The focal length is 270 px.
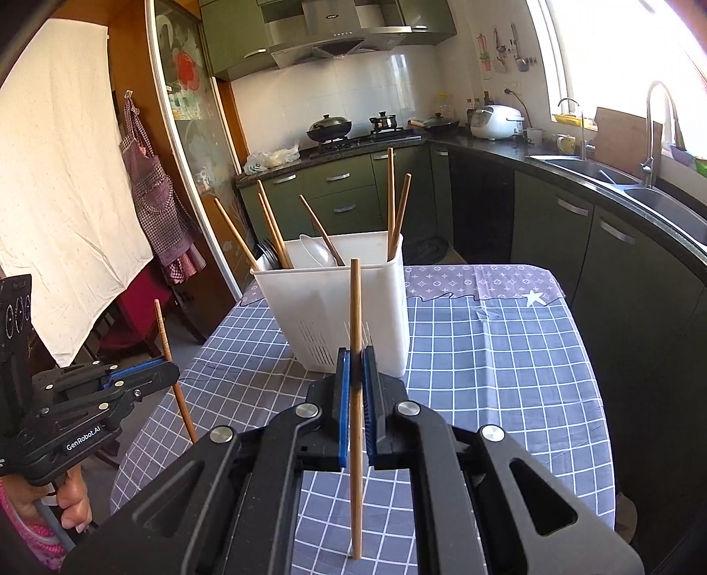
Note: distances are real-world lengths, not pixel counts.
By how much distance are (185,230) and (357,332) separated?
1.33 m

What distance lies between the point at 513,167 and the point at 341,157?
1.07 meters

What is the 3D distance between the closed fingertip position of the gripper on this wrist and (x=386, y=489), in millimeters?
167

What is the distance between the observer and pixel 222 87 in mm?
1437

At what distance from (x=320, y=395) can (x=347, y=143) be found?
6.464 feet

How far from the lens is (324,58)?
1.52 meters

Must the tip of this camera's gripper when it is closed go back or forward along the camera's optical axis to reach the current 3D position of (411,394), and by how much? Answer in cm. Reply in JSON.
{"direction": "forward", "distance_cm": 15.6}

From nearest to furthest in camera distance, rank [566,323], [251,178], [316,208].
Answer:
[566,323] < [251,178] < [316,208]

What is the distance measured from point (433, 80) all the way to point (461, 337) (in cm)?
234.6

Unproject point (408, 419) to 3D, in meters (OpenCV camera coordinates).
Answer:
(0.017, 0.038, 0.075)

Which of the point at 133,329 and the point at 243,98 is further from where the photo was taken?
the point at 243,98

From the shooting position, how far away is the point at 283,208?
1.71m

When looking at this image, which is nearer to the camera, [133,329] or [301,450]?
[301,450]

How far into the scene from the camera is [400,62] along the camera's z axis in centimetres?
160.4

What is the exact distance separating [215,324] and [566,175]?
185.8 centimetres

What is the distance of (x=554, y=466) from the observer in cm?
16.4

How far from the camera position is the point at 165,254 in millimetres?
1091

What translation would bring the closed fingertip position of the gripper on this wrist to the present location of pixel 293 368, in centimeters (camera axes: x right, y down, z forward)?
(-8.0, 6.6, 22.4)

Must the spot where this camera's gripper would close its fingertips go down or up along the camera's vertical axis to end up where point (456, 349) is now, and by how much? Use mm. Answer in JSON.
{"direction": "down", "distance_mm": 36}

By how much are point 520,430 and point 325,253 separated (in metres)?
0.27

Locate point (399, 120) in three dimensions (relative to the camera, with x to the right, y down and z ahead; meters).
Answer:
(0.391, -1.397, 1.882)

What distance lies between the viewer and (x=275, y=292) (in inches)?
10.20

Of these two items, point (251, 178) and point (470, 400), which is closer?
point (470, 400)

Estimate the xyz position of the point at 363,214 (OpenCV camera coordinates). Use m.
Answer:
(0.080, -0.530, 1.809)

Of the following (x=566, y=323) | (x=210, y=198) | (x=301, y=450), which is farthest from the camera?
(x=210, y=198)

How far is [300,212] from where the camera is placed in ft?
5.72

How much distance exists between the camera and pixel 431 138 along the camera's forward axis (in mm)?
1500
